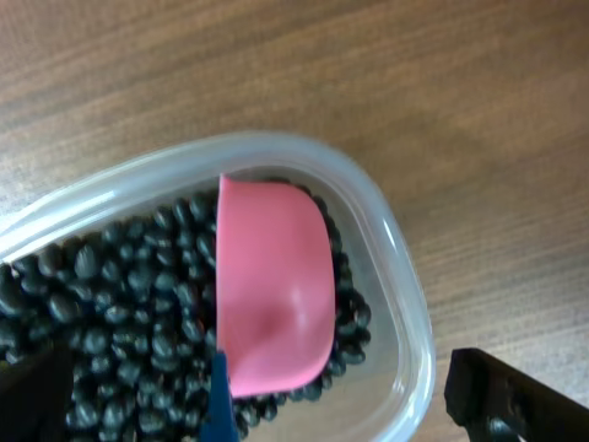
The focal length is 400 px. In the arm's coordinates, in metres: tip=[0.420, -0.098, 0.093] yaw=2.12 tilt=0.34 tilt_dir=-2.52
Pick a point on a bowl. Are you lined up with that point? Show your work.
Bowl: pixel (372, 409)
Where the gripper would land: (267, 326)
Offset right in the picture ≈ 0.052 m
Offset up in the picture ≈ -0.072 m
Picture right, in the arm's axes = (cos(yaw), sin(yaw)) = (cos(2.12), sin(2.12)) = (-0.522, 0.853)
Picture up, in the arm's axes = (-sin(yaw), cos(yaw)) = (-0.853, -0.522)
Move = offset right × picture right + offset up × picture up = 0.052 × (-0.522, 0.853) + (-0.072) × (-0.853, -0.522) = (0.034, 0.082) m
Target = tip + move = (0.420, -0.098) + (0.034, 0.082) = (0.454, -0.016) m
Distance to move = √(0.034² + 0.082²) = 0.089 m
Lined up (within 0.02 m)? 0.089 ≥ 0.02, so no
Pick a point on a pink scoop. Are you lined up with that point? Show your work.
Pink scoop: pixel (274, 268)
Where the gripper would land: (267, 326)
Offset right in the picture ≈ 0.002 m
Offset up in the picture ≈ 0.018 m
Picture right, in the arm's axes = (cos(yaw), sin(yaw)) = (cos(2.12), sin(2.12)) = (-0.522, 0.853)
Picture up, in the arm's axes = (-sin(yaw), cos(yaw)) = (-0.853, -0.522)
Move = offset right × picture right + offset up × picture up = 0.002 × (-0.522, 0.853) + 0.018 × (-0.853, -0.522) = (-0.016, -0.008) m
Target = tip + move = (0.420, -0.098) + (-0.016, -0.008) = (0.404, -0.106) m
Distance to move = √((-0.016)² + (-0.008)²) = 0.018 m
Lined up (within 0.02 m)? 0.018 < 0.02, so yes
